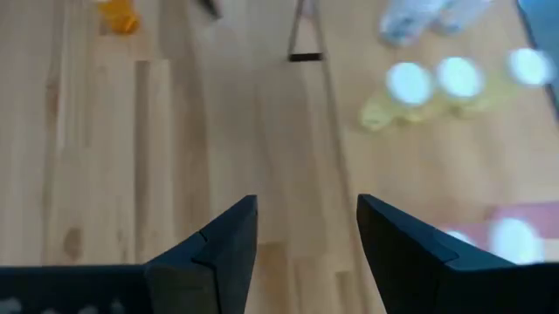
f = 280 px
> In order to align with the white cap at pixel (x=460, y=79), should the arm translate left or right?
Right.
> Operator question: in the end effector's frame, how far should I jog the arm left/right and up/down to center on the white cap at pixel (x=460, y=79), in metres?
Right by 0.10 m, up by 0.04 m.
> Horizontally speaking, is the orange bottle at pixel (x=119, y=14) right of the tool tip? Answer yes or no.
No.
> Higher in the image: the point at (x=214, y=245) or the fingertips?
The fingertips.
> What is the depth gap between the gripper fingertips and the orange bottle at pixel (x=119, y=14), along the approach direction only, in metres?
0.29 m.
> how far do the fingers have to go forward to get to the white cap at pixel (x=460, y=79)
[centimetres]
8 cm.
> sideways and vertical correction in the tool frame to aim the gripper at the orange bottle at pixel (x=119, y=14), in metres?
Left by 0.21 m, up by 0.10 m.
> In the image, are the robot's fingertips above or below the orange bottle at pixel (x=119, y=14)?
Below.
